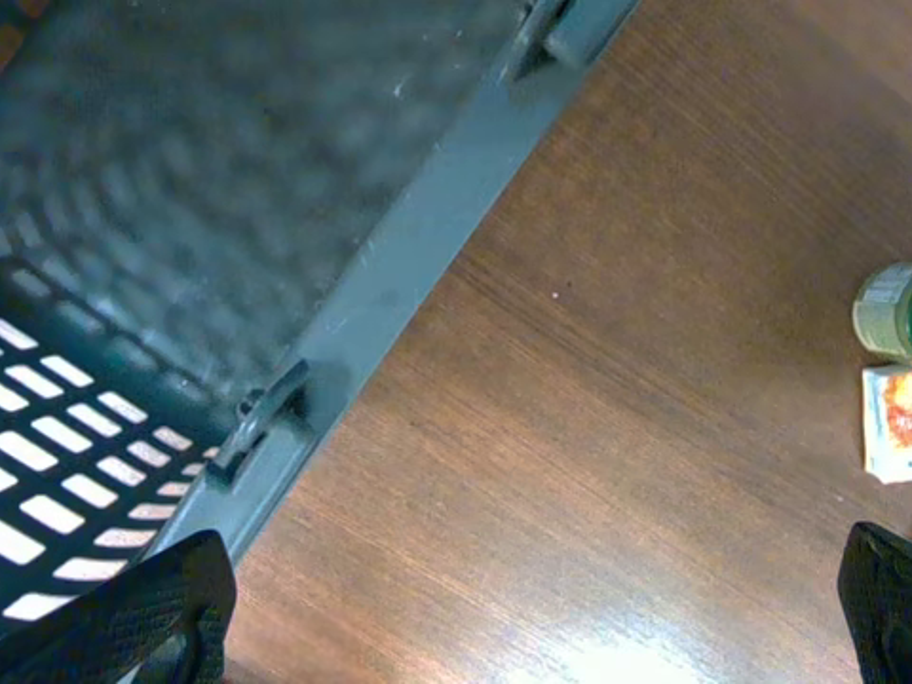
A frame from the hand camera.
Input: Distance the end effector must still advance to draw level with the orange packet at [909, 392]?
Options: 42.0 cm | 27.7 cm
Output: 27.7 cm
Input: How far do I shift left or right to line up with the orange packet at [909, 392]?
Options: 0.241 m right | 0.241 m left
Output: 0.241 m right
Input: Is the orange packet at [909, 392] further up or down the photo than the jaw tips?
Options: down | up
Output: up
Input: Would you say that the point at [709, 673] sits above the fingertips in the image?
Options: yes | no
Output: no
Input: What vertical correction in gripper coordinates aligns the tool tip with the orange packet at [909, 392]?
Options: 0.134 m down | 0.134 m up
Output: 0.134 m down
